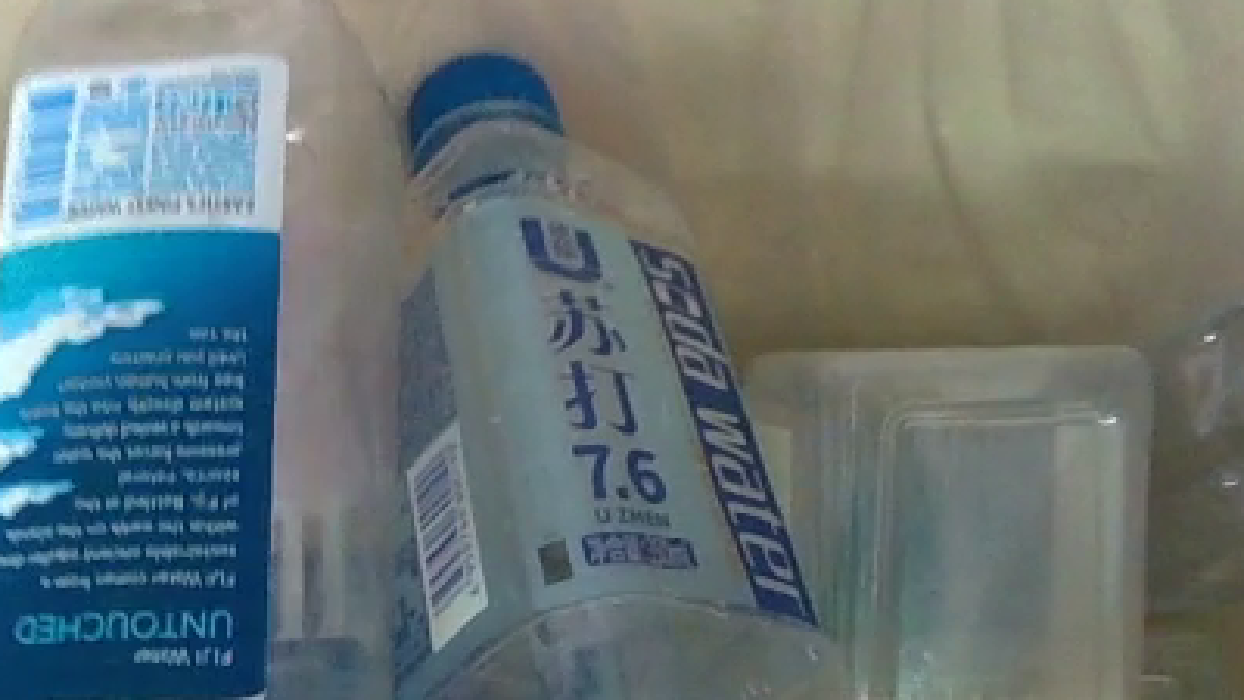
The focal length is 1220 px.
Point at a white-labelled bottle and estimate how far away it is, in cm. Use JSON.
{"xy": [611, 658], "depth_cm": 16.6}
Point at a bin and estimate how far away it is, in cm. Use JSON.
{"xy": [1052, 29], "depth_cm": 22.6}
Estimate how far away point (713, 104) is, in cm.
27.2
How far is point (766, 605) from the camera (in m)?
0.173
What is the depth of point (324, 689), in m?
0.154
